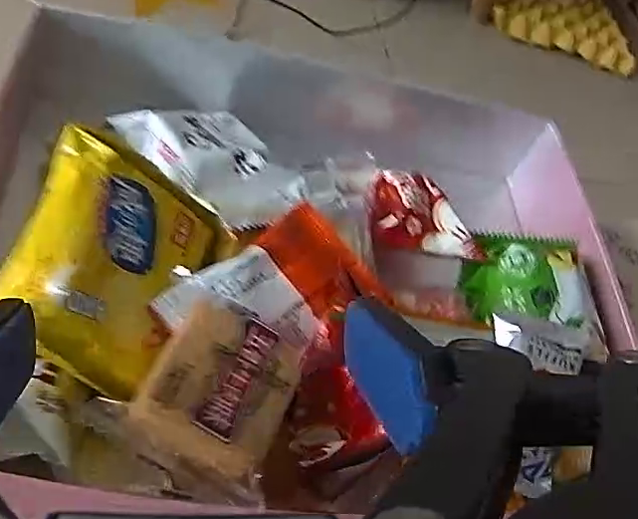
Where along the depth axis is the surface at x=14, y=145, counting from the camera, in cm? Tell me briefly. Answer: The estimated depth of the surface at x=14, y=145 from the camera is 25.6 cm.
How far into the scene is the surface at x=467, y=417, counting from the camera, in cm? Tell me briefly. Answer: The surface at x=467, y=417 has a depth from the camera of 8.9 cm.
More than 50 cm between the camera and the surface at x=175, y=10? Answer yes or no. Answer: Yes
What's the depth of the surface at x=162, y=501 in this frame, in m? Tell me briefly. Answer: From the lens, the surface at x=162, y=501 is about 0.178 m away.
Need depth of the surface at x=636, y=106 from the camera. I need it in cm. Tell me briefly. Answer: Looking through the camera, the surface at x=636, y=106 is about 114.2 cm away.
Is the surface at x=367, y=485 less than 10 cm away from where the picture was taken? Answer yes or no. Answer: No
